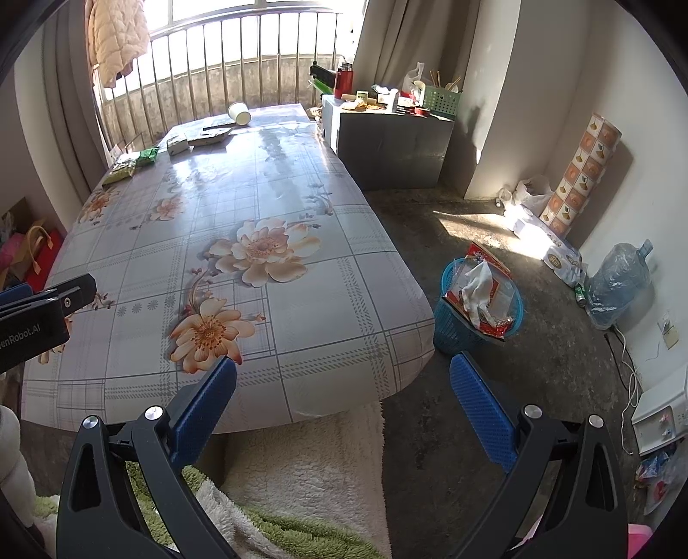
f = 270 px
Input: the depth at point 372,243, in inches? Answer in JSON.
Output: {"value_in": 12}
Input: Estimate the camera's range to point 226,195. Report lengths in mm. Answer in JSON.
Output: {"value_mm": 370}
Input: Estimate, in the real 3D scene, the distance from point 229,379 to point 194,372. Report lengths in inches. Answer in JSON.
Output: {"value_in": 6}
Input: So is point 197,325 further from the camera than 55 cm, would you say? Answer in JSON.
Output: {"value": false}
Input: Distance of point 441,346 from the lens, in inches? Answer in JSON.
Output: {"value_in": 29}
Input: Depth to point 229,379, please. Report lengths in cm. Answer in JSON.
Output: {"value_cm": 10}
